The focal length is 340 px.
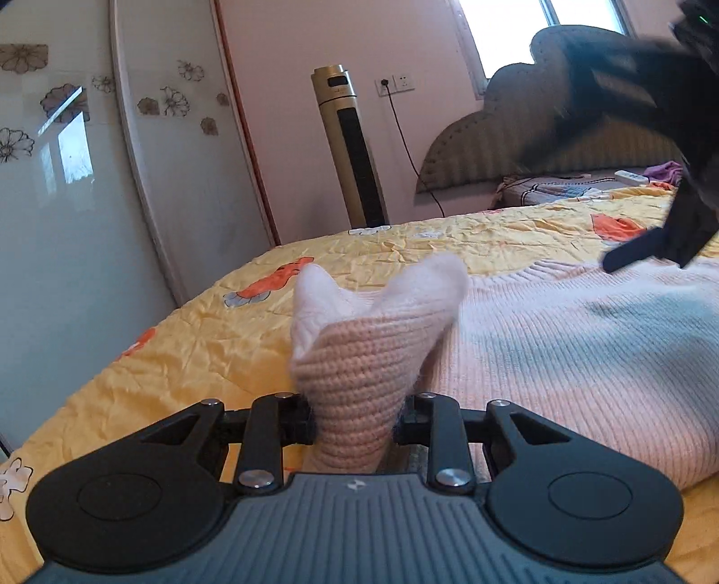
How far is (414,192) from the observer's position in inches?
58.09

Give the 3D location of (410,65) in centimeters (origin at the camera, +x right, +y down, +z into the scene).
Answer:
(25.5, -107.3, 126.1)

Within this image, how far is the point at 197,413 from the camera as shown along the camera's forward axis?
87 millimetres

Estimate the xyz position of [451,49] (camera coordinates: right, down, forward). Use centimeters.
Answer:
(44.6, -116.4, 120.2)

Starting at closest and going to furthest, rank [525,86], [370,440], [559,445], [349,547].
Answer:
[349,547]
[559,445]
[370,440]
[525,86]

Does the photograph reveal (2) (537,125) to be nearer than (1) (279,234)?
Yes

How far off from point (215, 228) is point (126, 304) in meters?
0.516

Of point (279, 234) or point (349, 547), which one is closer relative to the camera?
point (349, 547)

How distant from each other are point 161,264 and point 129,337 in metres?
0.259

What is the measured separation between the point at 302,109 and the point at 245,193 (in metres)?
0.487

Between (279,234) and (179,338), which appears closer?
(179,338)

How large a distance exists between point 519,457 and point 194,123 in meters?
1.422

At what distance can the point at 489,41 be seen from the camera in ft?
3.846

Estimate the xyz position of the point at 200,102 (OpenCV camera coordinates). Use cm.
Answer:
(-64.2, -81.6, 111.7)

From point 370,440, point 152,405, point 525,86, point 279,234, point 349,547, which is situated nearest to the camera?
point 349,547

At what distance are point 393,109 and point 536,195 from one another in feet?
2.517

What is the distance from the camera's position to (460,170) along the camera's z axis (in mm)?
1387

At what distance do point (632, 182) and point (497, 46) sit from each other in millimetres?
917

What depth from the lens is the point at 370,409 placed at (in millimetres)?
112

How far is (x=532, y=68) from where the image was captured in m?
1.120

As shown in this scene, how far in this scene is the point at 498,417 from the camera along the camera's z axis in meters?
0.085

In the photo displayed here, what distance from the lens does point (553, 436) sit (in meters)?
0.072

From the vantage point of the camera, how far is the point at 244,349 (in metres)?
0.340
